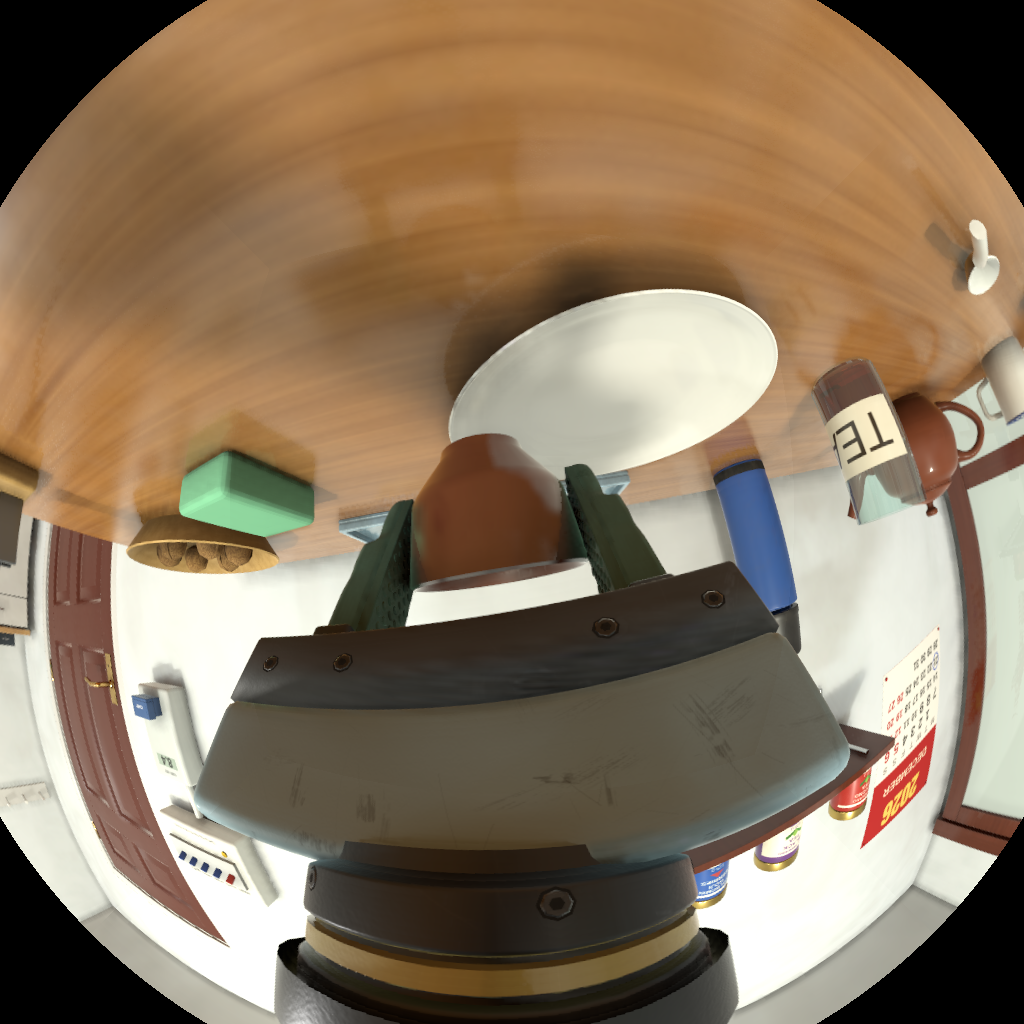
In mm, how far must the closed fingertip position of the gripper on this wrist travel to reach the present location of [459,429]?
56

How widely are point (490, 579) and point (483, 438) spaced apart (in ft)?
0.21

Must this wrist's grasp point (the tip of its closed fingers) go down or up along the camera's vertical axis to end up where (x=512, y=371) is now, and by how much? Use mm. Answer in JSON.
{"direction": "up", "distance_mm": 61}

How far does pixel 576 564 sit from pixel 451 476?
60 mm

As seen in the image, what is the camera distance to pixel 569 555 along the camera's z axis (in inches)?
4.25

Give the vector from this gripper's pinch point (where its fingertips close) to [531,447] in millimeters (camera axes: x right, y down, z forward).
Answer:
(22, -41, 94)

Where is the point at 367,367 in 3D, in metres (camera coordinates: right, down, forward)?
(-0.067, -0.067, 0.147)

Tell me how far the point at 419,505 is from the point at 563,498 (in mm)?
49

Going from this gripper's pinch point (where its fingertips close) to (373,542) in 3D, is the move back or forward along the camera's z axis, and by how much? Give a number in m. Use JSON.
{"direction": "back", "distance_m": 0.030}

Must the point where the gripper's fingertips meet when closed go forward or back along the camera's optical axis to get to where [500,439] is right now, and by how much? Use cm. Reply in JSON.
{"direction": "back", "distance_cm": 2.5}

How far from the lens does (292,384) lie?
0.14m

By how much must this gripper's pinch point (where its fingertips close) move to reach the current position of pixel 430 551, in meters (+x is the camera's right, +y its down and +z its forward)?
(-0.016, 0.016, -0.045)

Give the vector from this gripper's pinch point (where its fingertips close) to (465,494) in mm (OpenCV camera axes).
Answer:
(-6, -1, -45)

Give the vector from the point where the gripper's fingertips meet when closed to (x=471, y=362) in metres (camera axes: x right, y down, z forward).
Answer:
(-0.011, -0.067, 0.008)

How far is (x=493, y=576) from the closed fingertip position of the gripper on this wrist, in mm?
34

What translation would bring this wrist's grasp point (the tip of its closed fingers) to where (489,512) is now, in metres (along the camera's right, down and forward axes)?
(0.002, 0.004, -0.048)

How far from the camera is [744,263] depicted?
106mm

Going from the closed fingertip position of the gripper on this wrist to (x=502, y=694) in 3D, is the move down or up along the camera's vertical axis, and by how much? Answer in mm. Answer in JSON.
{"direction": "down", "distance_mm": 32}

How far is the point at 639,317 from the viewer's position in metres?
0.13

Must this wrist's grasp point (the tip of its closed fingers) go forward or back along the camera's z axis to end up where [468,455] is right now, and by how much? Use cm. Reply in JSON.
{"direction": "back", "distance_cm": 3.3}
